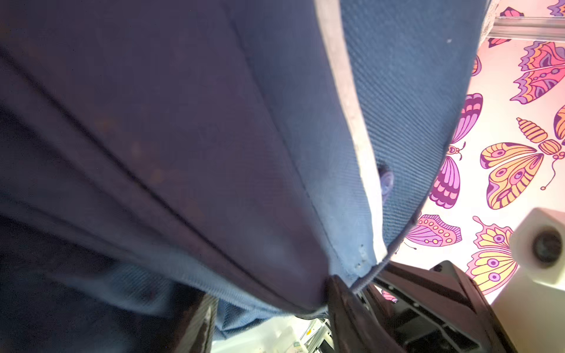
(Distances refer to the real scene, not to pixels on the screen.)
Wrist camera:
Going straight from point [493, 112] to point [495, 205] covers 24.9 centimeters.
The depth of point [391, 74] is 6.0 centimeters.
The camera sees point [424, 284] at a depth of 14.1 centimeters.
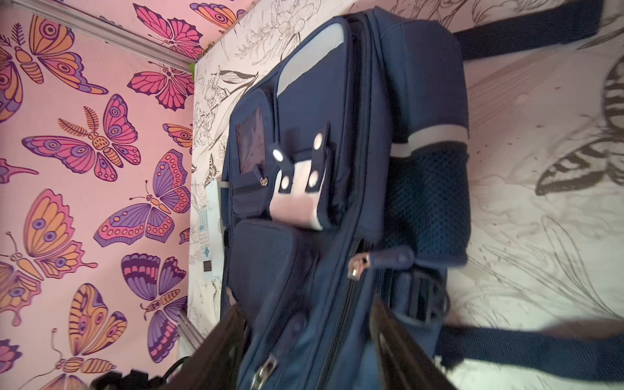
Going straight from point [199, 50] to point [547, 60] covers 73.8 centimeters.
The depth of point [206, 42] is 60.1 centimeters.
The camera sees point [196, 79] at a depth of 64.0 centimeters.
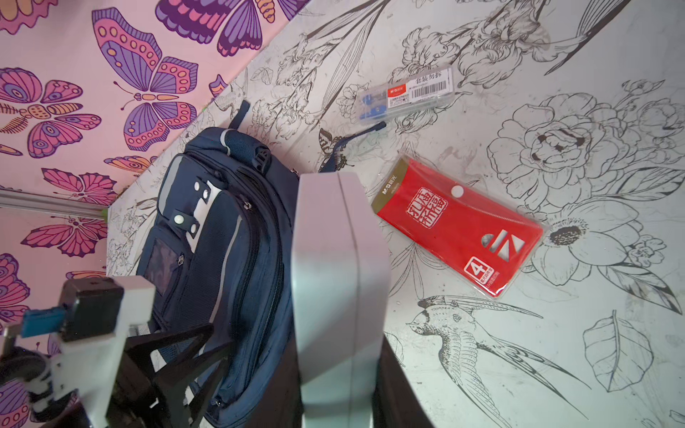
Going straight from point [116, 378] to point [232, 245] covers 14.8 centimeters.
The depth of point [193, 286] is 36.7 centimeters.
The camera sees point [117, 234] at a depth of 69.0 centimeters.
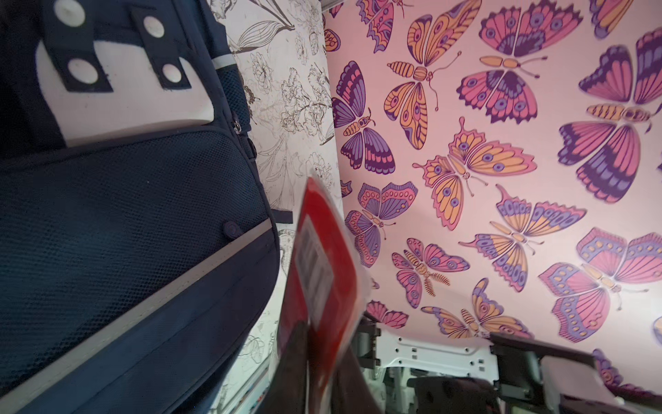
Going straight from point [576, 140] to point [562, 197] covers 11.8 centimeters.
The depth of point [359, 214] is 76.4 centimeters.
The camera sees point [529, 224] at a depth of 56.0 centimeters.
